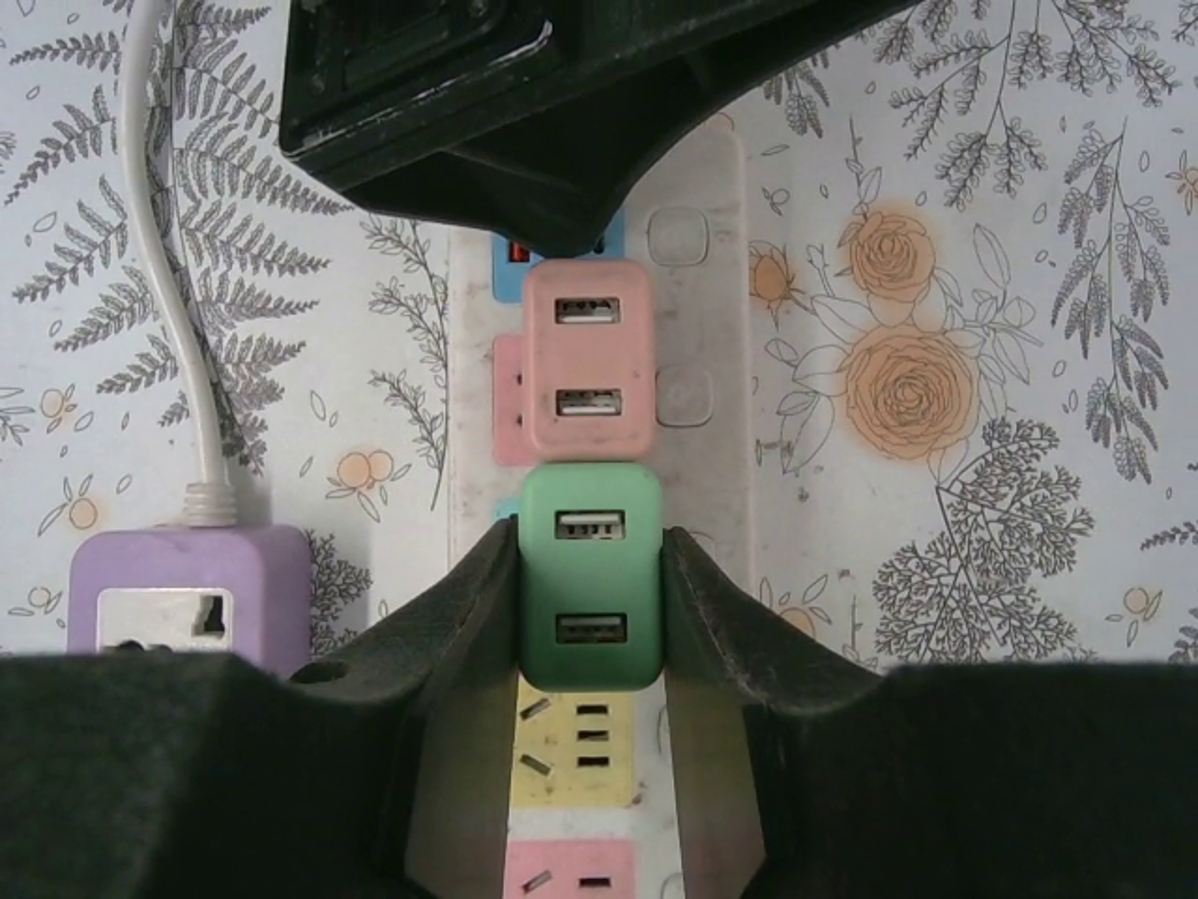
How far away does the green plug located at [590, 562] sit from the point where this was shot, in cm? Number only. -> 13.0
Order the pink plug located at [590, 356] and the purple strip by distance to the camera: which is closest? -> pink plug
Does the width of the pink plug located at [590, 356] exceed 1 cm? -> yes
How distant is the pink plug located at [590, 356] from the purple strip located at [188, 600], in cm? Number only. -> 12.2
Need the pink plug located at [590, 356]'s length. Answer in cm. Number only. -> 3.9
